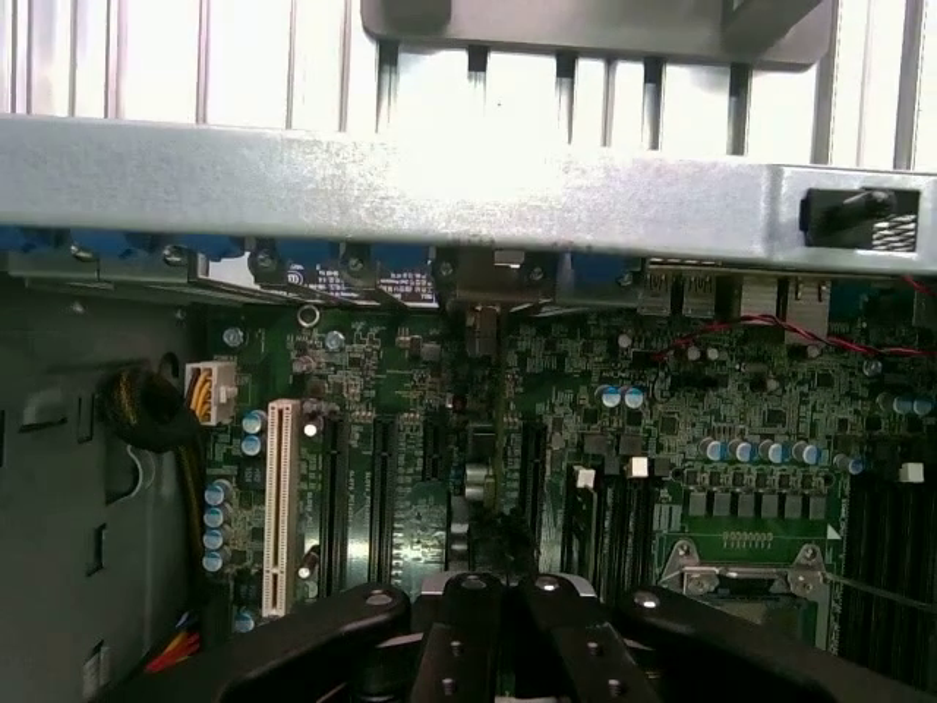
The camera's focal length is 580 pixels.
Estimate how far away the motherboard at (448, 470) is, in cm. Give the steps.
Real size ≈ 27.5 cm
Edges: (208, 462), (854, 484)
Size in the image = √((854 - 208)² + (484 - 462)²) = 646 px
Distance from the camera = focal length × real size / size in the image = 580 × 27.5 / 646 = 24.7 cm
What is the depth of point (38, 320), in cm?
14.9
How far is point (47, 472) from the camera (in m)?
0.16
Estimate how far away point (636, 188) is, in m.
0.09
